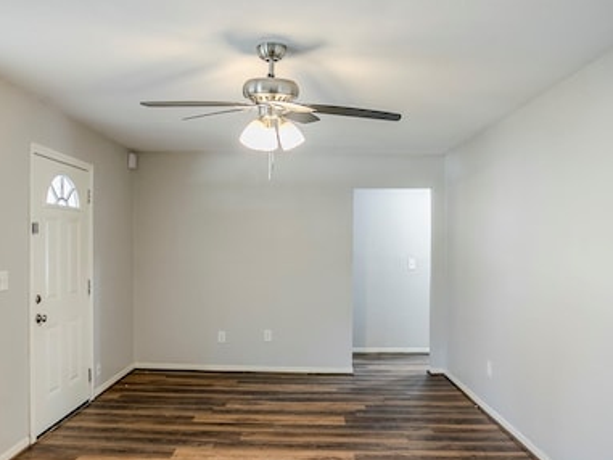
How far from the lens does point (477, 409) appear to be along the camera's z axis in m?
3.88

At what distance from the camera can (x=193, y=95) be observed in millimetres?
3081

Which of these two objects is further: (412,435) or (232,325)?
(232,325)

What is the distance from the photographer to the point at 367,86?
115 inches

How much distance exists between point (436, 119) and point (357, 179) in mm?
1452

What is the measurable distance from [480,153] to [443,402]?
7.44 ft

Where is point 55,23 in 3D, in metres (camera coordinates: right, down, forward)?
(-1.16, -0.95, 2.13)

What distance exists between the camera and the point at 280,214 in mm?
5036

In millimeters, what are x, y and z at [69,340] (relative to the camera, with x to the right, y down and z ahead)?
(-1944, 910, 3612)

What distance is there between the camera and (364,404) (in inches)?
157

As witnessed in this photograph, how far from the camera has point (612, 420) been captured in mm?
2305

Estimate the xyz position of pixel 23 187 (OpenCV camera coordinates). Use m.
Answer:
(-1.90, -0.28, 3.02)

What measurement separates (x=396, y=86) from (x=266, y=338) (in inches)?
122

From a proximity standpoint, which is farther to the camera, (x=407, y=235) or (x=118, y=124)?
(x=407, y=235)

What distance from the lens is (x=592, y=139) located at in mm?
2574

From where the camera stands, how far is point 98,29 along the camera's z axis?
7.20ft

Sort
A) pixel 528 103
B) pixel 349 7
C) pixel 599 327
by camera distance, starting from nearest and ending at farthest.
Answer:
pixel 349 7 → pixel 599 327 → pixel 528 103

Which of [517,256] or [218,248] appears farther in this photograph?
[218,248]

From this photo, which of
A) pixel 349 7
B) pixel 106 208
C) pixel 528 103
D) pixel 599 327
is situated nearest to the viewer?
pixel 349 7

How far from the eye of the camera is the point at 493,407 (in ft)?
12.1

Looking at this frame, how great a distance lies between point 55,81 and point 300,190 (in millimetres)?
2700

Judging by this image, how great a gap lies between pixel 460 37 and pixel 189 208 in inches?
138

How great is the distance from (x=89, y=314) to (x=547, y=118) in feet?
12.8
